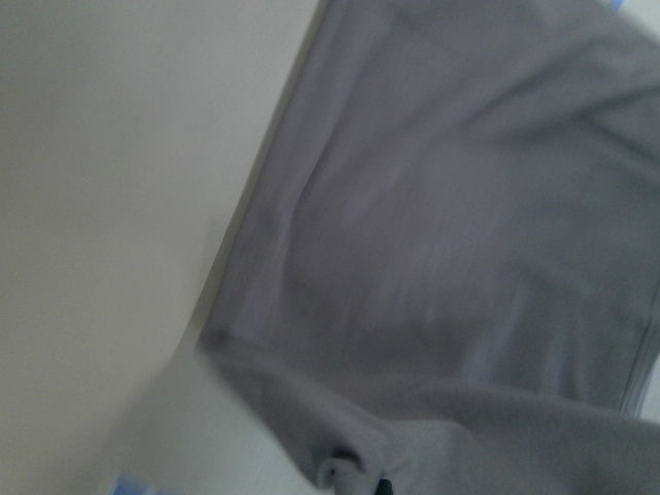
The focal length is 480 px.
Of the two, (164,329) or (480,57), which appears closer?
(164,329)

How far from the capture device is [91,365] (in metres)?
0.231

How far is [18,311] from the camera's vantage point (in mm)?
223

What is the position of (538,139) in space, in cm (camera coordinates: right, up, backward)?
(14.6, 7.8, -33.6)

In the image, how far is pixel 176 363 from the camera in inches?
9.58

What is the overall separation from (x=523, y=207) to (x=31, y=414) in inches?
12.13

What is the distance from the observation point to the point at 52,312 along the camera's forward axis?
0.746 ft

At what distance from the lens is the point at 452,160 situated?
0.312m

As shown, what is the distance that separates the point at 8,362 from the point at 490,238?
0.909ft

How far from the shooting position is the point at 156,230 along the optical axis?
24.7cm

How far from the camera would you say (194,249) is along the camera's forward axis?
0.252 m

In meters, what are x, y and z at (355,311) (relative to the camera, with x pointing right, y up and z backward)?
(0.014, -0.036, -0.279)

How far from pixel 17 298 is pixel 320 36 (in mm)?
217

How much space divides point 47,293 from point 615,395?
35.6 cm

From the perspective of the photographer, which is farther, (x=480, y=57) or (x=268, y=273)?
(x=480, y=57)

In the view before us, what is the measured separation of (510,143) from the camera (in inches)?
12.94

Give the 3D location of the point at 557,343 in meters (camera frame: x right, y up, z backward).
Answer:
(0.152, -0.063, -0.321)

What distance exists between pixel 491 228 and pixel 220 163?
0.585 ft

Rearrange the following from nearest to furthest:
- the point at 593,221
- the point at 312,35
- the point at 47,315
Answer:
the point at 47,315 < the point at 312,35 < the point at 593,221

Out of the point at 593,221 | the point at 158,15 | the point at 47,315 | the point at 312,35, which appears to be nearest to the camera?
the point at 47,315

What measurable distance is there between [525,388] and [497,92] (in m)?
0.197

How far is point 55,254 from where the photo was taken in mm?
231

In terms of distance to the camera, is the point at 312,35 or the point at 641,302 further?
the point at 641,302
